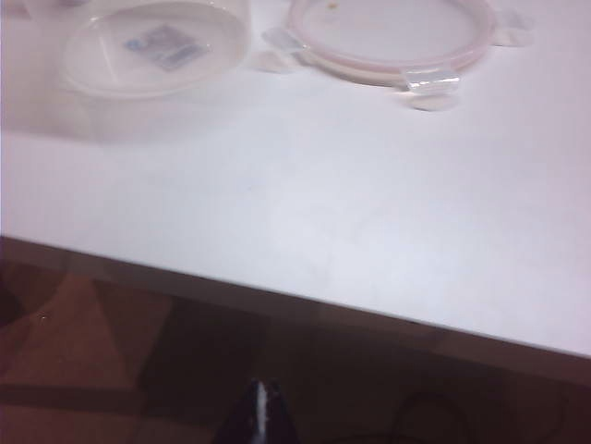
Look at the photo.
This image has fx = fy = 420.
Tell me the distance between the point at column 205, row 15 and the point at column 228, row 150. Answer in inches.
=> 6.6 in.
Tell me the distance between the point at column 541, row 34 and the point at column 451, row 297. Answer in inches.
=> 9.9 in.
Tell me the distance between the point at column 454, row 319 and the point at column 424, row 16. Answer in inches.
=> 10.3 in.
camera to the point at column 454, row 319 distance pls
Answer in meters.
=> 0.173 m.
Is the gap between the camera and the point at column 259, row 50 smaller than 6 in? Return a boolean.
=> False
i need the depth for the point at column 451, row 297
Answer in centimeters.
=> 18.0 cm.
